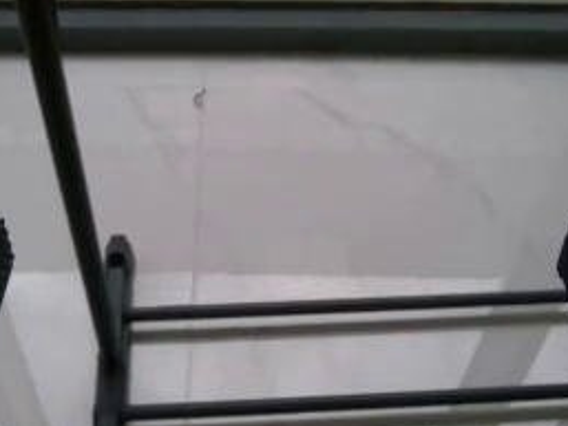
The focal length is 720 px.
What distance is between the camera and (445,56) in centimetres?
137.8

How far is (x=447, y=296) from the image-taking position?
0.952 m

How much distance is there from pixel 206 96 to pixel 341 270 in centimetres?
43.5

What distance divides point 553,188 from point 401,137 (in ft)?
0.812

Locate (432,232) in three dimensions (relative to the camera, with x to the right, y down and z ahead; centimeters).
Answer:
(21.1, 2.9, 106.8)

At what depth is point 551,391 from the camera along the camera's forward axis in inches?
34.07

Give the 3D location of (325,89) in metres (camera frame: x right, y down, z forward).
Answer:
(0.069, -0.217, 1.293)

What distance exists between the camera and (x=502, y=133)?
4.067ft

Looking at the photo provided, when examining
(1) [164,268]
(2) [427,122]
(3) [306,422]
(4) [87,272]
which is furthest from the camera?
(2) [427,122]

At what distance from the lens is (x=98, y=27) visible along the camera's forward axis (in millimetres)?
1292

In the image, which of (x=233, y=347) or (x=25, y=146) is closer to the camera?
(x=233, y=347)

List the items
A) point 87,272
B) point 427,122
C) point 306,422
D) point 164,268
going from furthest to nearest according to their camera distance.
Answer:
point 427,122, point 164,268, point 306,422, point 87,272

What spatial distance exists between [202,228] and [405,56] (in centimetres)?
57.0

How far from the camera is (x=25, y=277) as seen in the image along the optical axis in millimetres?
945

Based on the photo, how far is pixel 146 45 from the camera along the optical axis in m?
1.317

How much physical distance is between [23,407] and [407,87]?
0.852 m

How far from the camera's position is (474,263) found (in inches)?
40.51

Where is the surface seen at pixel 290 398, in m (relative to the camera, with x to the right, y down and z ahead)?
(0.006, 0.217, 0.835)

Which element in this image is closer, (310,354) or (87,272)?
(87,272)

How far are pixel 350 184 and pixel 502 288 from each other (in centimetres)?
27.4

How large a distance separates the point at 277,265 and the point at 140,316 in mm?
209

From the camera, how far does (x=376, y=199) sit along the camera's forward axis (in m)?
1.105

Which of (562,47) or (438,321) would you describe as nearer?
(438,321)
